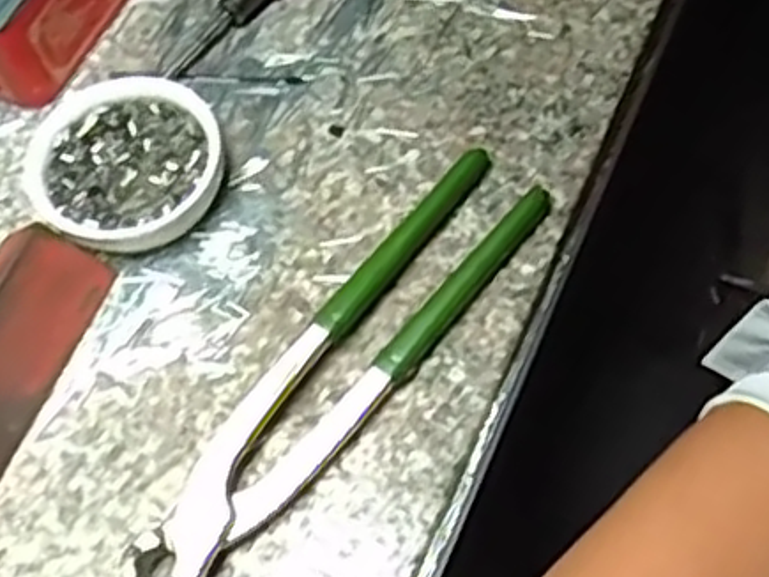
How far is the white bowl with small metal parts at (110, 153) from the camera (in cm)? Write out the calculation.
Edge pixels: (22, 166), (226, 166)
Physical size ≈ 8.1 cm
Size in the image = 226 - 22 = 204 px
Focal length ≈ 1060 px
Distance = focal length × physical size / size in the image = 1060 × 8.1 / 204 = 42.1 cm
